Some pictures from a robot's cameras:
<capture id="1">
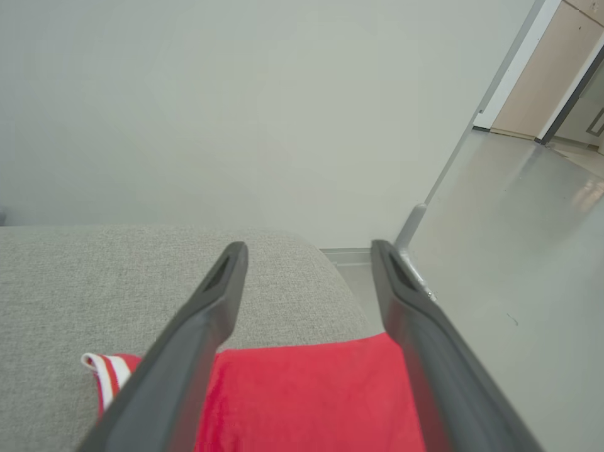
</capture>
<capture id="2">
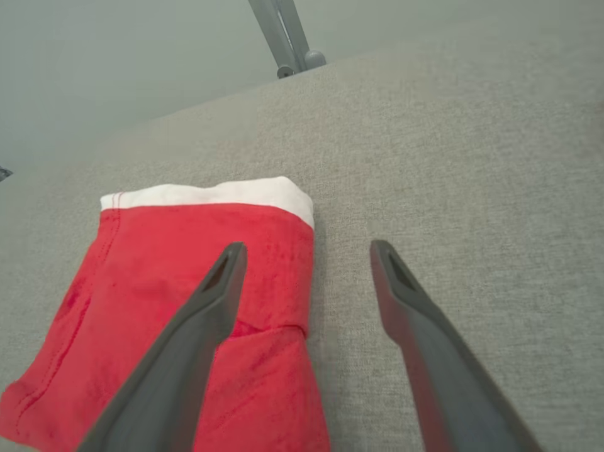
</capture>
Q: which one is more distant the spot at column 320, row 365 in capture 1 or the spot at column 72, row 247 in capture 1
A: The spot at column 72, row 247 in capture 1
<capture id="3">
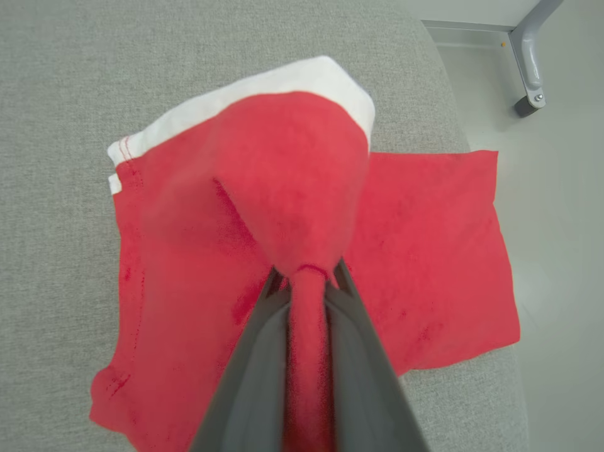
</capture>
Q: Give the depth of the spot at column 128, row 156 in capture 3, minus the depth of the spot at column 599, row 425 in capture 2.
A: 7.8 centimeters
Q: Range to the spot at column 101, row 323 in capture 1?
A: 20.9 centimeters
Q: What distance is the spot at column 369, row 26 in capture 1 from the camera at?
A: 45.1 centimeters
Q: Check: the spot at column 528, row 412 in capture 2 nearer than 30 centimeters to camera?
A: Yes
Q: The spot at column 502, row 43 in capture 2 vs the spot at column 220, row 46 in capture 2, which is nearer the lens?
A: The spot at column 502, row 43 in capture 2
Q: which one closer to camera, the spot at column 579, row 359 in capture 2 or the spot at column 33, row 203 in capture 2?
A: The spot at column 579, row 359 in capture 2
